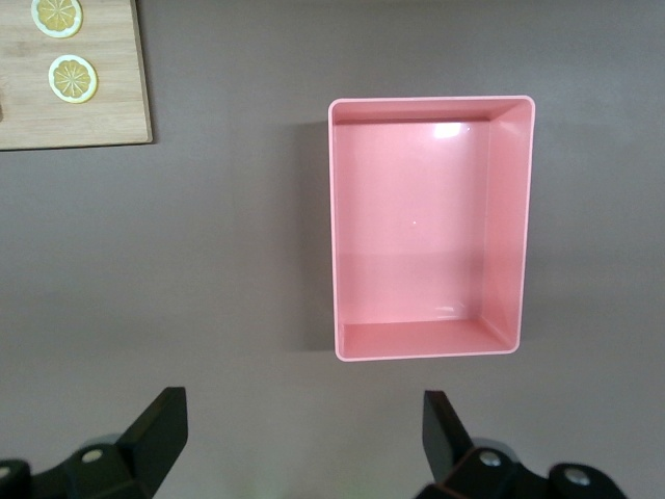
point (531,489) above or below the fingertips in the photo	Below.
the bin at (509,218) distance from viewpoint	527 mm.
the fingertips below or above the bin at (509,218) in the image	Below.
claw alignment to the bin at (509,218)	244 mm to the right, 60 mm up.
